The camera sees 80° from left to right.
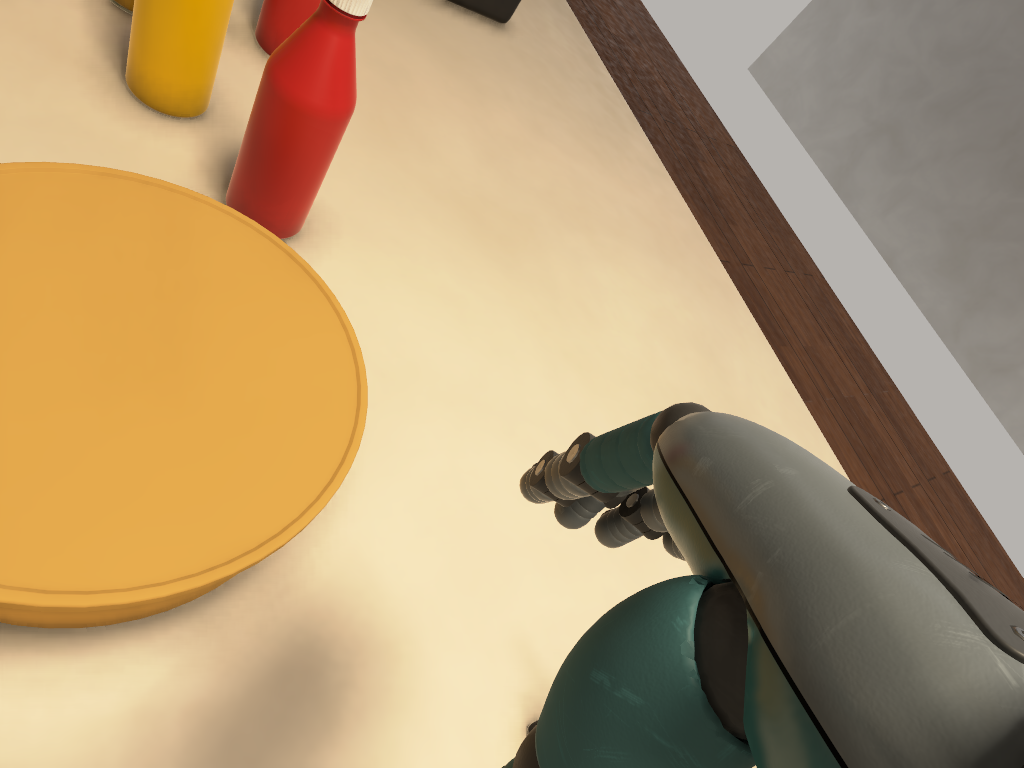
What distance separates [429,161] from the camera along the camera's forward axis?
71.5cm

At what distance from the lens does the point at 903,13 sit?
203.70 inches

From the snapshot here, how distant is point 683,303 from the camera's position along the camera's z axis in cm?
88.2

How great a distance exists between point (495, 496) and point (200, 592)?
0.796ft

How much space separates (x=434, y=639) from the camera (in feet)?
1.396

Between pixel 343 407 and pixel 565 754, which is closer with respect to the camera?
pixel 565 754

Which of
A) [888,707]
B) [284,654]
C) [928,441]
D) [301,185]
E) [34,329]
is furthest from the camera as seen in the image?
[928,441]

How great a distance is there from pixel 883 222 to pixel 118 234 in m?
6.261

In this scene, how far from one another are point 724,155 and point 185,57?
177.70 inches

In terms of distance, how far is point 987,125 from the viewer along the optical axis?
4.766m

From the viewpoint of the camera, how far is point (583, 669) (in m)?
0.100

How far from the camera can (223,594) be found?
368mm

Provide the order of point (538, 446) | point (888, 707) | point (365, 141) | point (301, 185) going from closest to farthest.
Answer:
point (888, 707)
point (301, 185)
point (538, 446)
point (365, 141)

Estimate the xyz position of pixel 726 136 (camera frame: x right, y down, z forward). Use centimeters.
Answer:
(164.9, -190.2, 465.3)

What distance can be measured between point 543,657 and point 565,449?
19.7cm

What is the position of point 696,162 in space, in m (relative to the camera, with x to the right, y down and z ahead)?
(1.215, -1.459, 3.988)

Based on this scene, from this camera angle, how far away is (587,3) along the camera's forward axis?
444.0 cm

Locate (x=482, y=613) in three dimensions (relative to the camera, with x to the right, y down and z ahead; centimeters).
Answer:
(-2.2, 17.3, 45.6)

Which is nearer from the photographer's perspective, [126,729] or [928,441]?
[126,729]

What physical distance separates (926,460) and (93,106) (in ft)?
13.724

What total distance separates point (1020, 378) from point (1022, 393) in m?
0.116

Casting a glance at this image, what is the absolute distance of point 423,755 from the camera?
384mm

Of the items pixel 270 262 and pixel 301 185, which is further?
pixel 301 185
